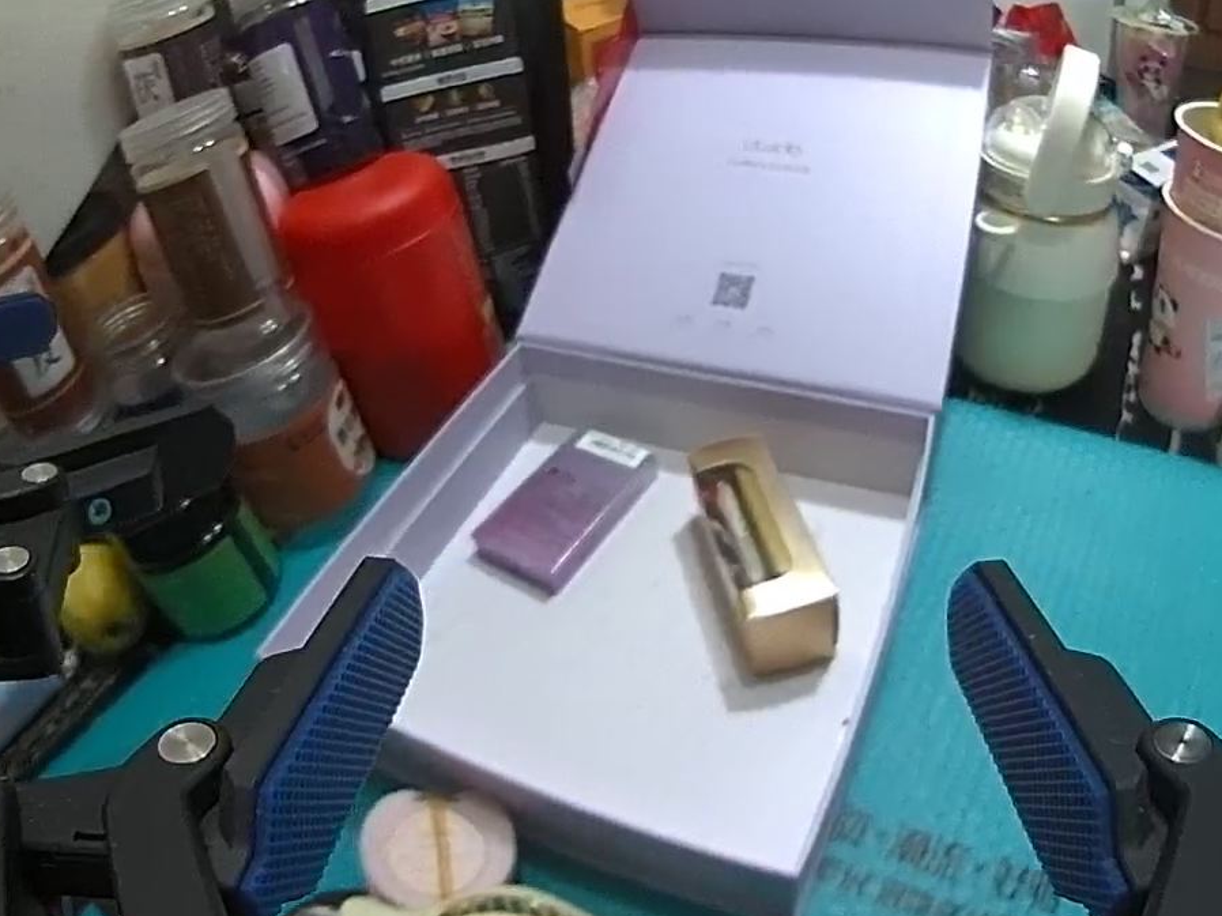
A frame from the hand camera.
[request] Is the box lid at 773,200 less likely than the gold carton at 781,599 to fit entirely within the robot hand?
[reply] yes
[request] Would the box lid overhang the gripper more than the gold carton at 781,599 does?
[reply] yes
